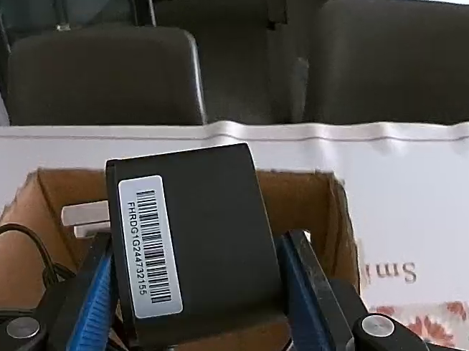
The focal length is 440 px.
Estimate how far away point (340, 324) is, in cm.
7.9
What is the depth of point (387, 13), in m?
0.688
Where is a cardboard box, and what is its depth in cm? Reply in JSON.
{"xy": [300, 200], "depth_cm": 30.0}
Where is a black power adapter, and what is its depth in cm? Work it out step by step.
Location: (196, 264)
Endpoints: (115, 257), (270, 233)
Apparent span = √((270 - 115)² + (257 - 233)²) = 157 px
Physical span ≈ 3.9 cm
Depth = focal length · physical span / apparent span = 440 · 3.9 / 157 = 10.9 cm
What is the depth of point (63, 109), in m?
0.714
